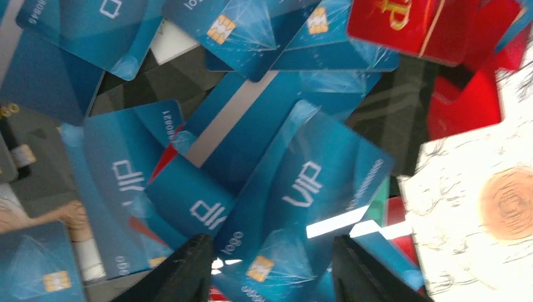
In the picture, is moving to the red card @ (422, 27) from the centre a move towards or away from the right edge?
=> towards
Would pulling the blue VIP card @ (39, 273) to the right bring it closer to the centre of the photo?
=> yes
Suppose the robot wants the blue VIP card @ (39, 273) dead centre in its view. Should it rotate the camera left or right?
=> left
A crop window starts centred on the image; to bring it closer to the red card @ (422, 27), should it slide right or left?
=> right
